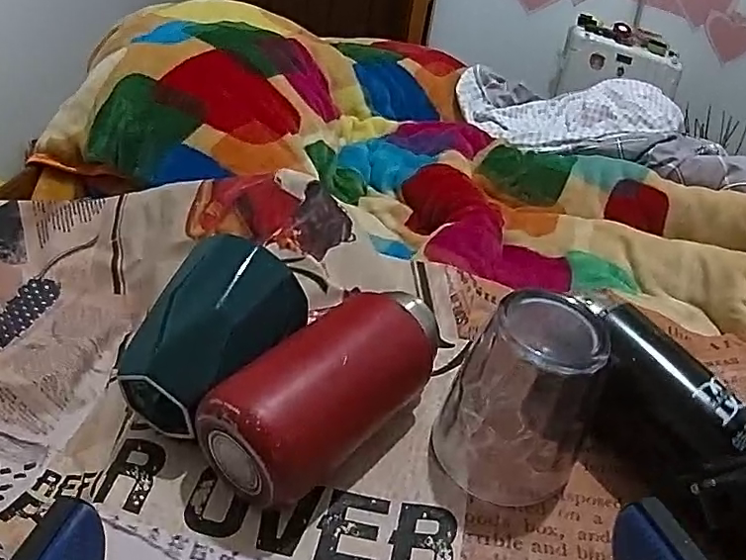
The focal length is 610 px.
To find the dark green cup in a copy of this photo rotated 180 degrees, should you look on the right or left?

right

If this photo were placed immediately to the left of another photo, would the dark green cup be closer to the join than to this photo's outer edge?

no

